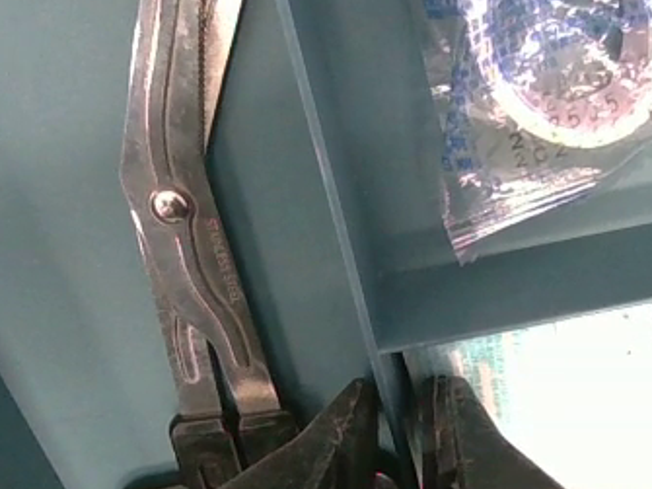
Prompt: Find the distance between the spot at (178, 412) and the camera. No need to be exact.
Response: 154 mm

Prompt: how far away is the spot at (263, 47) from the camera in this shot
No need to be exact.
Response: 124 mm

Prompt: How far back from the lens is the spot at (156, 39)? No need to be exact.
Response: 121 mm

Prompt: The spot at (41, 488) nearer to the lens than the spot at (362, 201)? Write 1 for yes and 0 for no.
Response: 0

Prompt: depth from camera for the spot at (230, 71)
No need to be exact.
Response: 125 mm

Prompt: is the spot at (143, 318) further away than 90 mm from cam
Write 1 for yes and 0 for no.
Response: 1

